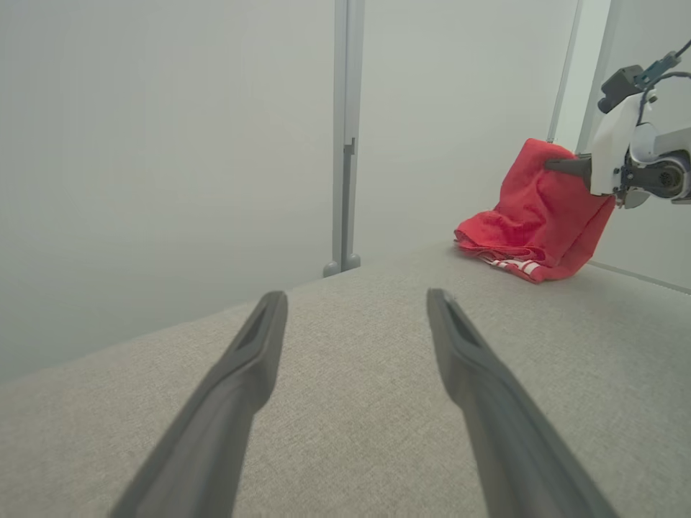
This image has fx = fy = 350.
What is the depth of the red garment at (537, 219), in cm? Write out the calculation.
Real span ~ 14.9 cm
Edge pixels: (500, 189), (589, 260)
Span in pixels = sqrt((589 - 500)**2 + (260 - 189)**2) = 114 px
Distance from the camera = focal length * real span / span in pixels = 350 * 14.9 / 114 = 45.7 cm
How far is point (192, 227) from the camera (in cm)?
56.2
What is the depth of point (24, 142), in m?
0.40
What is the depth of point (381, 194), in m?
0.82
